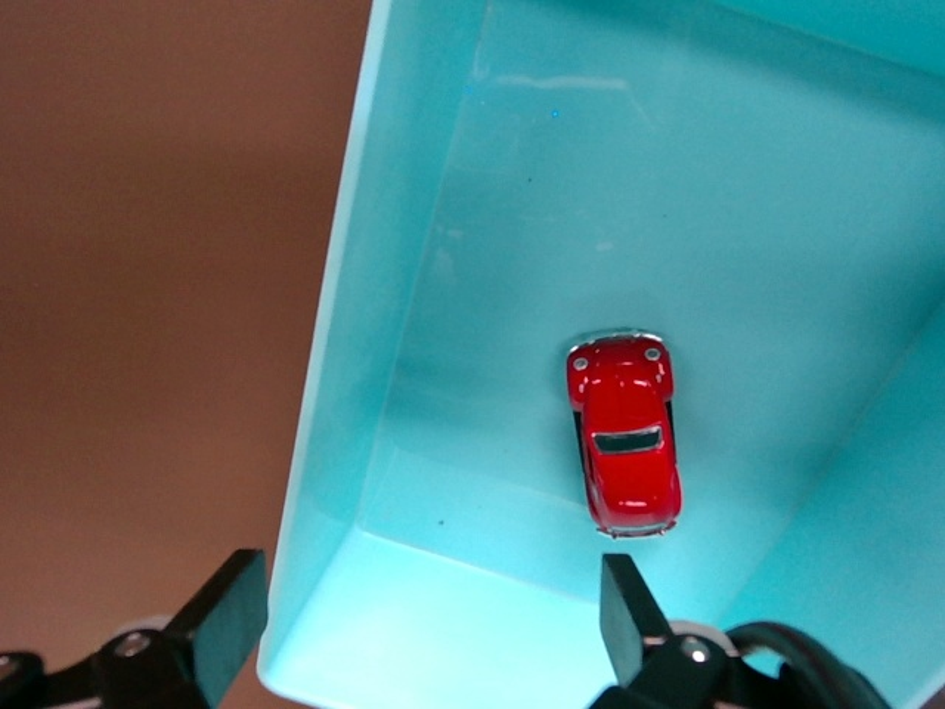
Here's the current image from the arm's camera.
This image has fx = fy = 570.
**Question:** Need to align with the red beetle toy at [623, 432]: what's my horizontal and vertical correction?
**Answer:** Right 7.9 cm and up 1.4 cm.

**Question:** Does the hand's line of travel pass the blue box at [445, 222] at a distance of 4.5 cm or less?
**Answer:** No.

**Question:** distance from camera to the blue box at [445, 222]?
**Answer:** 26.5 cm.

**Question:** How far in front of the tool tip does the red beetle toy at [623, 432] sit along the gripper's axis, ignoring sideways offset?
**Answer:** 9.9 cm.

